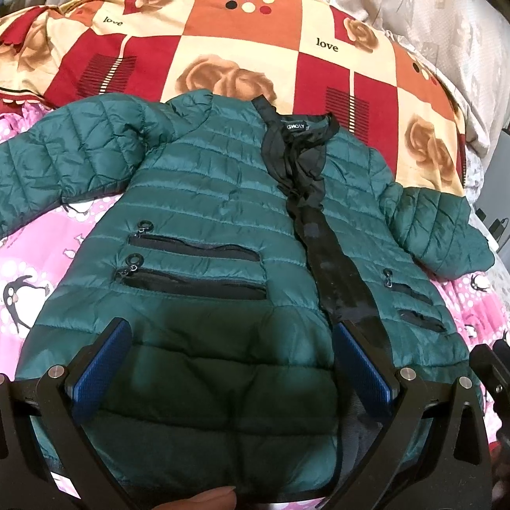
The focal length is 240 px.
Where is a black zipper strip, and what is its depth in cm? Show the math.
Location: (152, 241)
Edge pixels: (128, 239), (259, 255)
Apparent span = sqrt((259 - 128)^2 + (255 - 239)^2) = 132 px
Physical span ≈ 11.2 cm
Distance from the camera = focal length * physical span / apparent span = 240 * 11.2 / 132 = 20.4 cm
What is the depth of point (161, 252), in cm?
18.9
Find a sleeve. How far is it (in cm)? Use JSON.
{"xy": [427, 222], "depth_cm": 32.8}
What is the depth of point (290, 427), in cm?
11.0
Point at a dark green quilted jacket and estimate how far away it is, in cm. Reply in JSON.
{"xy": [255, 229], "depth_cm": 23.7}
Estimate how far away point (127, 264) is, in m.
0.171
